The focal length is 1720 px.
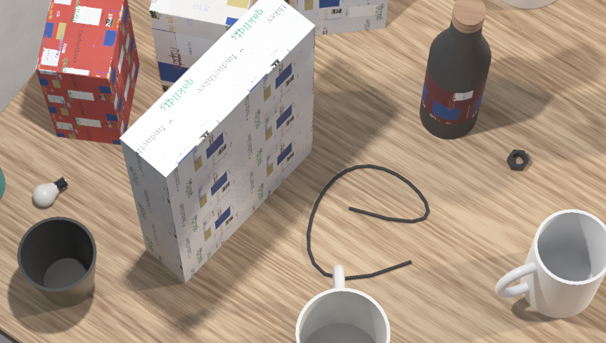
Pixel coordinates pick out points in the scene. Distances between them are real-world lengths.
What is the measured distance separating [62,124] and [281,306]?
28.8 centimetres

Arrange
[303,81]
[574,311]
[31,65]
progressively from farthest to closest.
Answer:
[31,65] → [574,311] → [303,81]

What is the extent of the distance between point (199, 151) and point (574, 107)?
48.7cm

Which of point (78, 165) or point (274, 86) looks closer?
point (274, 86)

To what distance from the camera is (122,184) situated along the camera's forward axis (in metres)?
1.75

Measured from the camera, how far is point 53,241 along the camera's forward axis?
66.23 inches

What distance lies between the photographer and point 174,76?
5.738 feet

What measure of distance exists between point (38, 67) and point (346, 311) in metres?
0.38

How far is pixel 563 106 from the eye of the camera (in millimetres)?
1787

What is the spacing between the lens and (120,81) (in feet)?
5.55

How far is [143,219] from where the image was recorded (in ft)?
5.36

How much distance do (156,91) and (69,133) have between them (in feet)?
0.34

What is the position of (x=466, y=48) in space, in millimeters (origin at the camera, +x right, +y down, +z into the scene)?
(152, -115, 1607)

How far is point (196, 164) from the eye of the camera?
1.49 metres

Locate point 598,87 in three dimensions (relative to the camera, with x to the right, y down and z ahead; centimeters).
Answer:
(30.8, -8.8, 179.6)

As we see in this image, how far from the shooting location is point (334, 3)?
1754mm

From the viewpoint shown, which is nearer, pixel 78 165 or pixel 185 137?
pixel 185 137
